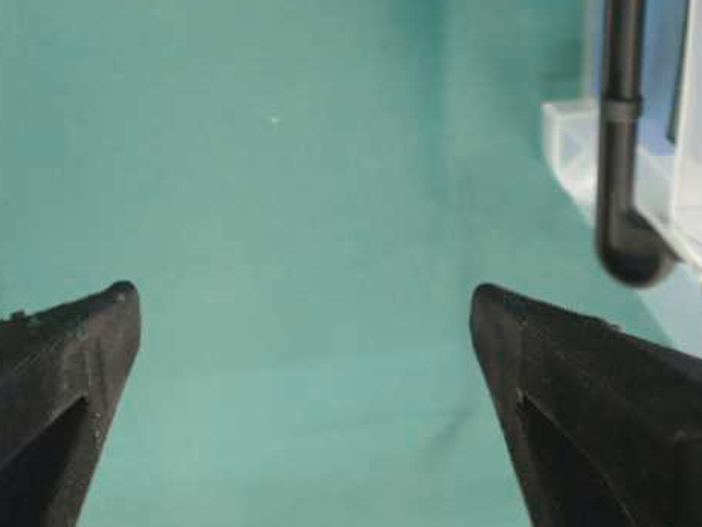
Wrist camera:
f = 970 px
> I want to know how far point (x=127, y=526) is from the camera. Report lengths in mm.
393
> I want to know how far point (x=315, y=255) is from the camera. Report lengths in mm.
348
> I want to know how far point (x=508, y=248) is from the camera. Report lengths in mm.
355
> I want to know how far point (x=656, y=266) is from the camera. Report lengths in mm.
242
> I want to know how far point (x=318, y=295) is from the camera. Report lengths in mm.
355
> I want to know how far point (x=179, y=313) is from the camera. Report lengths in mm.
352
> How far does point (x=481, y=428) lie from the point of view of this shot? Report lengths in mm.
390
